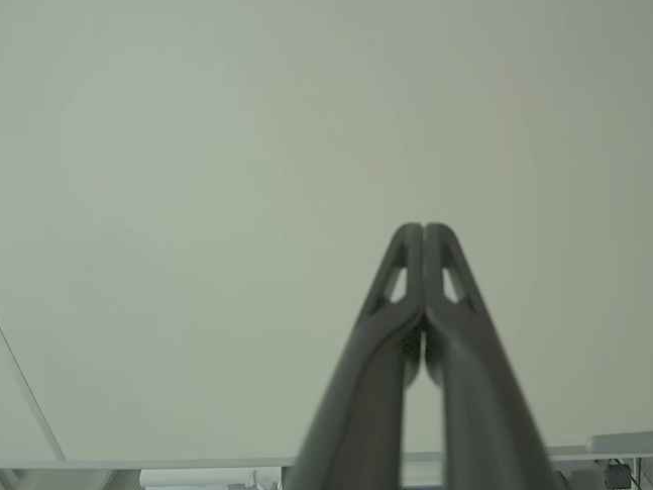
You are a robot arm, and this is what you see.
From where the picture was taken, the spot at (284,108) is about 26.0 inches away.
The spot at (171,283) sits 32.6 inches from the camera.
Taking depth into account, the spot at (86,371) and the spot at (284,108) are 23.6 inches apart.
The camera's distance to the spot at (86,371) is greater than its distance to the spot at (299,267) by 6.8 inches.
